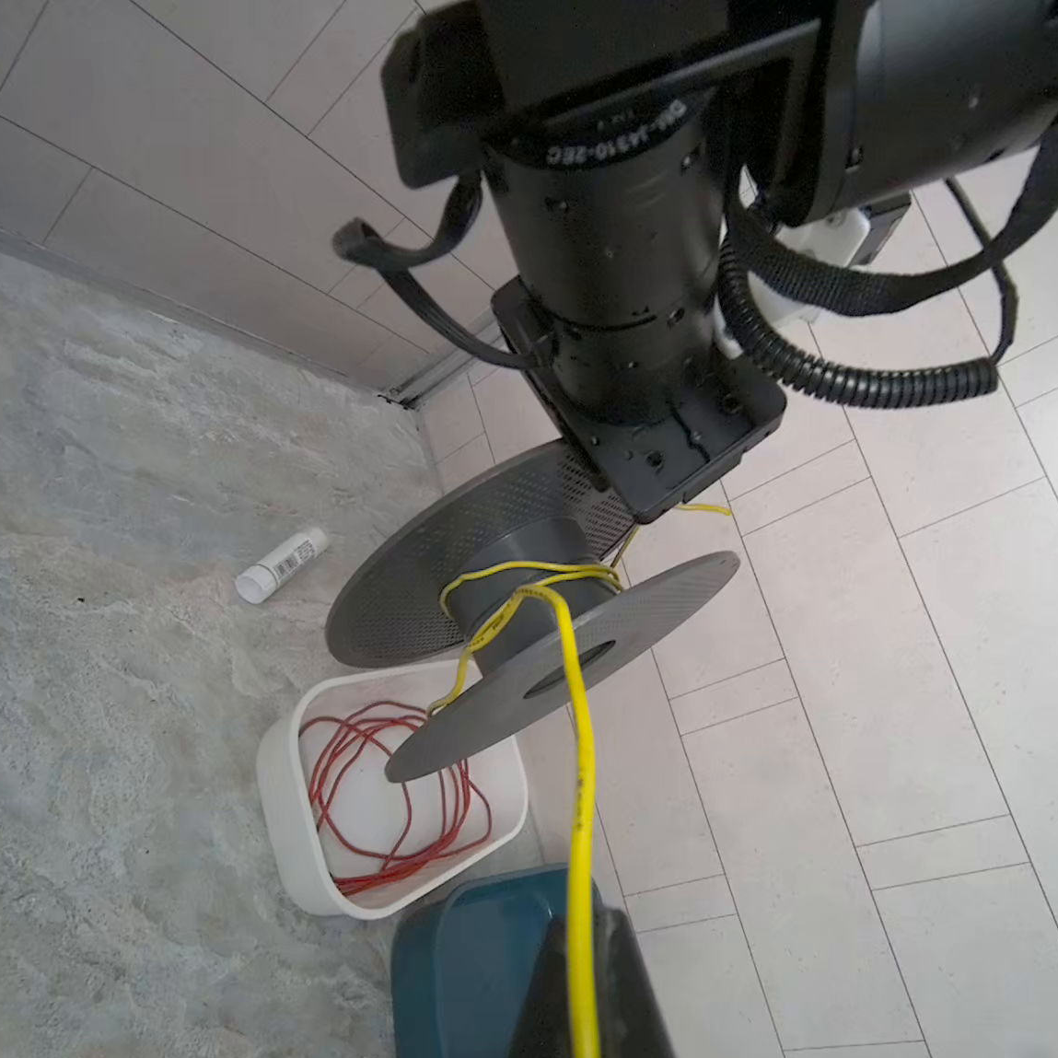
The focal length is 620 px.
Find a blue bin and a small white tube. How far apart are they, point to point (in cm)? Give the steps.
Blue bin: at (465, 941), depth ≈ 56.5 cm
Small white tube: at (299, 550), depth ≈ 53.2 cm
Gap in the image plane ≈ 35.6 cm
Depth gap = 56.5 - 53.2 = 3.3 cm
Total distance = √(gap in the image plane² + depth gap²) = √(35.6² + 3.3²) = 35.8 cm
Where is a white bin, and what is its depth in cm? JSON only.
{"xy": [366, 808], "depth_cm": 52.5}
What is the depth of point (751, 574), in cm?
63.3
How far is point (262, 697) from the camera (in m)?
0.483
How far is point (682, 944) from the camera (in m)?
0.657
